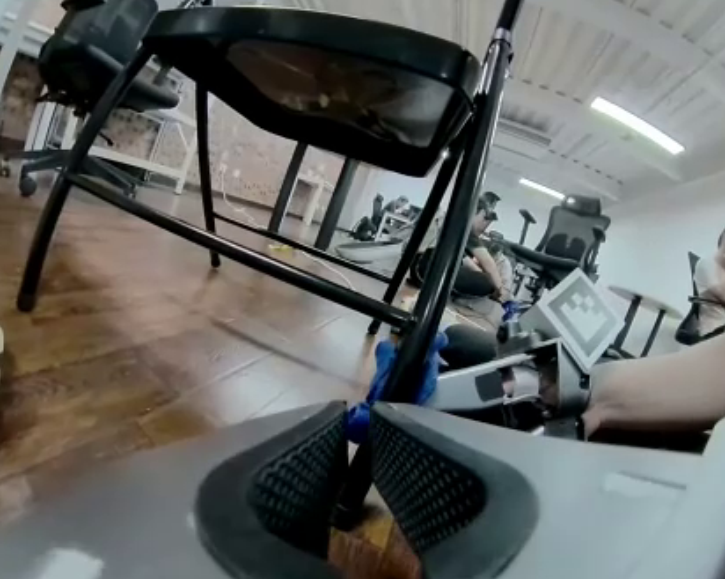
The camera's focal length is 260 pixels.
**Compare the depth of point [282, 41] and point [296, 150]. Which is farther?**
point [296, 150]

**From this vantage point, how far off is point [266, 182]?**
roughly 3568 millimetres

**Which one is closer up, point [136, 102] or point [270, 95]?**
point [270, 95]

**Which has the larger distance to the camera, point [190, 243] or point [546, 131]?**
point [546, 131]

